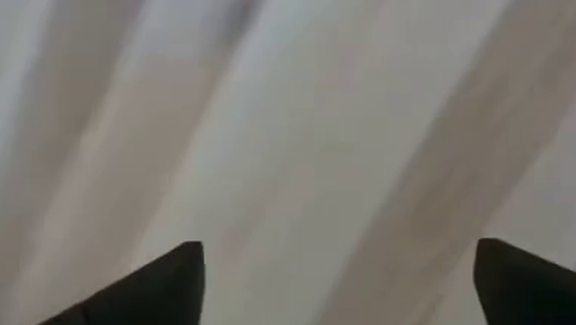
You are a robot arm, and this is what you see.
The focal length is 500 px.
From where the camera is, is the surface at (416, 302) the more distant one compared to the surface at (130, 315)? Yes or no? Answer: yes
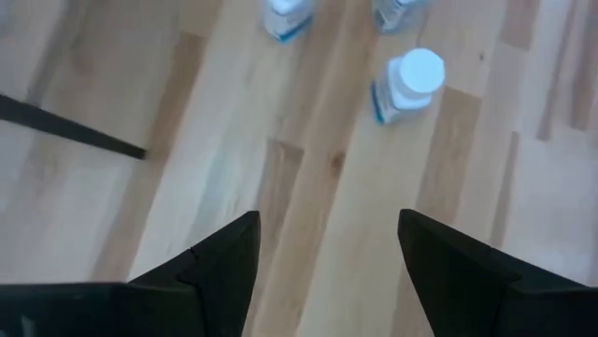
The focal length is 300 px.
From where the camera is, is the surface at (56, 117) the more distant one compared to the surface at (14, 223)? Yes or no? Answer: no
